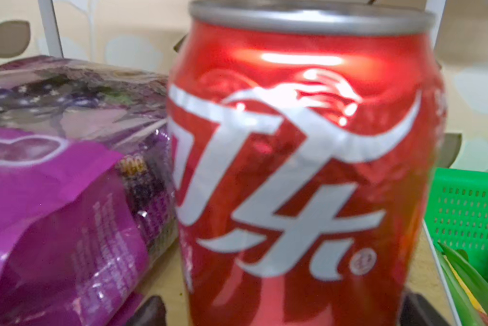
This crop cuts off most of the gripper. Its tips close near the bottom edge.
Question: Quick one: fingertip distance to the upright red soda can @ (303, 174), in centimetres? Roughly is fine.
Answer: 6 centimetres

